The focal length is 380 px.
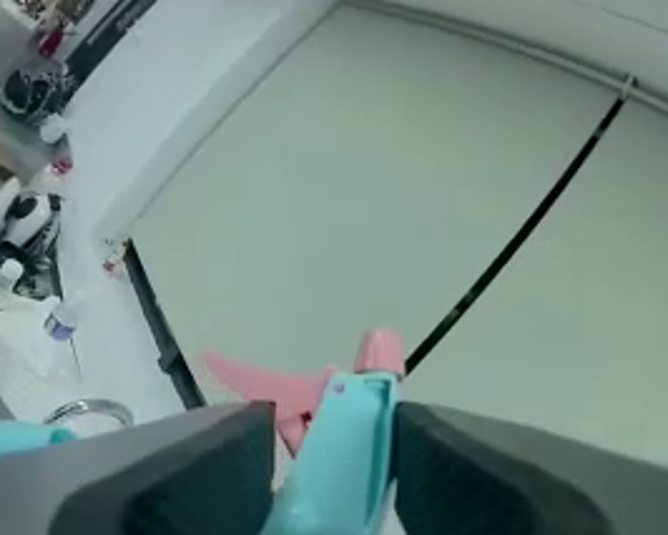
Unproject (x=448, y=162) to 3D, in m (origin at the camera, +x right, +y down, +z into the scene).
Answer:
(0.454, -0.411, 1.423)

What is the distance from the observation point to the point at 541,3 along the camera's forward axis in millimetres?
1213

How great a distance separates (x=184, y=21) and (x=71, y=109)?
190.6 cm

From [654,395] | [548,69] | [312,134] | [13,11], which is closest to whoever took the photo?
[654,395]

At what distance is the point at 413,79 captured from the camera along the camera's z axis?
165.1cm

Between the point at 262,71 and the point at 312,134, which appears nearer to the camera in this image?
the point at 312,134

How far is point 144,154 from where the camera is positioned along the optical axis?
2.228 m

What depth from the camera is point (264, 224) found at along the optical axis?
176.8 centimetres

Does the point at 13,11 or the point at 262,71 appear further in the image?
the point at 13,11

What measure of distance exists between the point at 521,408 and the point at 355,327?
0.615m

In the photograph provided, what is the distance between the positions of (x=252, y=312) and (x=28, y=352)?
0.945m

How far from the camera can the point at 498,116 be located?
4.532 feet

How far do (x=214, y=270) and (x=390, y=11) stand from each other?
1.753m

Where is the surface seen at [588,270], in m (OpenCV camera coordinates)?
(0.800, 0.023, 1.069)

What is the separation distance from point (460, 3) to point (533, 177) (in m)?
1.005

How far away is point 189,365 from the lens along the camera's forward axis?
171.5 centimetres

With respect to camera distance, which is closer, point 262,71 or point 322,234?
point 322,234

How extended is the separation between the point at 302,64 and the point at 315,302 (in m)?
1.495

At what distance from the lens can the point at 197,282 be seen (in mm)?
1867

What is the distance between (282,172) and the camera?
1.833 m

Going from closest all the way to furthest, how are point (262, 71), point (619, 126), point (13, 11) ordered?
point (619, 126) → point (262, 71) → point (13, 11)

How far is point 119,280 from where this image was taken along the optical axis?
7.043 ft

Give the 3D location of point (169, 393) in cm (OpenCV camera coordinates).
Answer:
(-77.8, 61.0, 171.0)
